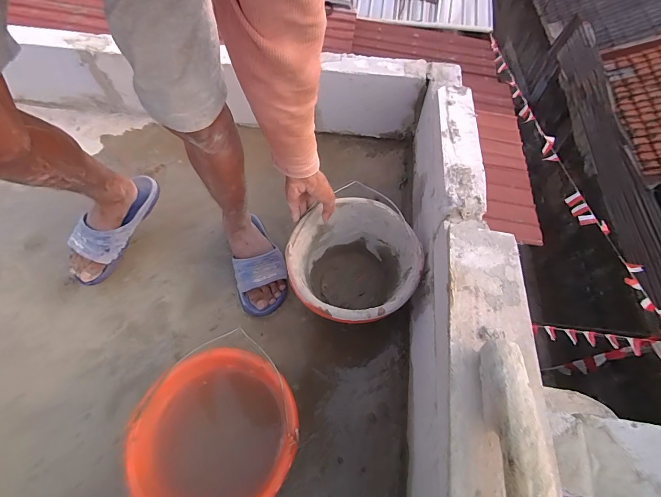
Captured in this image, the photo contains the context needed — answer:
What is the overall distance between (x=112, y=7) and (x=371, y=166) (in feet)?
2.348

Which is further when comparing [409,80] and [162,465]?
[409,80]

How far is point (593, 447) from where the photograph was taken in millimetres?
463

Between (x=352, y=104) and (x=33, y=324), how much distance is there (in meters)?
0.893

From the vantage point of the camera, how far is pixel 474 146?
64.0 centimetres

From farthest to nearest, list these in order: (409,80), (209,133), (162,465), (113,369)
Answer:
(409,80)
(113,369)
(162,465)
(209,133)

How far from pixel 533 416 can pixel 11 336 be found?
0.954 meters

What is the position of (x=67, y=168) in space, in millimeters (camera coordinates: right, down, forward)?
(-395, -120, 526)

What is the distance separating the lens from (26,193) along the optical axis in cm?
95.0

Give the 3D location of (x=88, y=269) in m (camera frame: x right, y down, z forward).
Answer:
(-0.514, 0.045, 0.742)

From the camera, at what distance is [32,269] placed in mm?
827

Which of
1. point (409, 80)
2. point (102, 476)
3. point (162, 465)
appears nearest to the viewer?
point (162, 465)

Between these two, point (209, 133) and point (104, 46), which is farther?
point (104, 46)

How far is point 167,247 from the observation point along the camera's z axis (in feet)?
2.807

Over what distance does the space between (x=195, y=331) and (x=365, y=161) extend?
62.3 centimetres

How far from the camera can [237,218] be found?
2.418 ft

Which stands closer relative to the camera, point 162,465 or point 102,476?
point 162,465

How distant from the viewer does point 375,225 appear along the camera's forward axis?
0.708 meters

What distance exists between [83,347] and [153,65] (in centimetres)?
63.7

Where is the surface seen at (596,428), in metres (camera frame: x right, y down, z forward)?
(0.356, 0.241, 0.468)

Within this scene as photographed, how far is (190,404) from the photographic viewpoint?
1.869 ft

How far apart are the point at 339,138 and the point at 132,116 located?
0.630 meters

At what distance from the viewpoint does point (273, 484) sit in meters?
0.480
